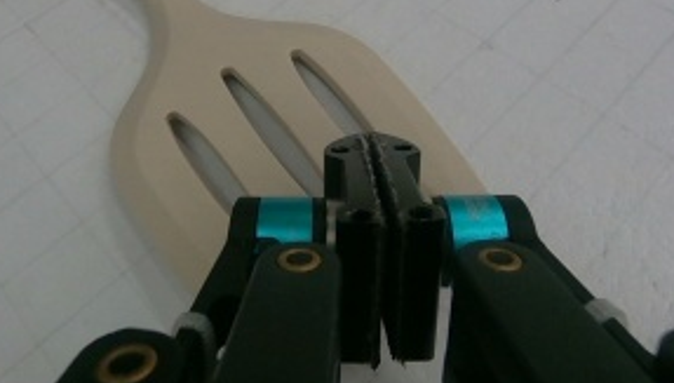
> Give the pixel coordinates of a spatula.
(252,99)
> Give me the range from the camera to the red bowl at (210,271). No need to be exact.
Not in the image
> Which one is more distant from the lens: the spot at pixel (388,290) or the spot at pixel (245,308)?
The spot at pixel (388,290)
